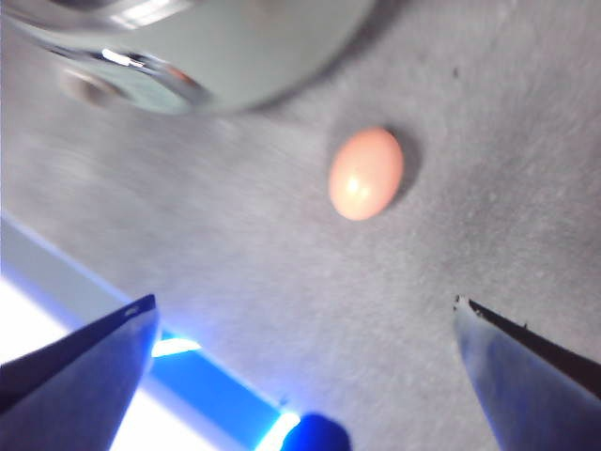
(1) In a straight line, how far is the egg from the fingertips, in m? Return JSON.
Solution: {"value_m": 0.14}
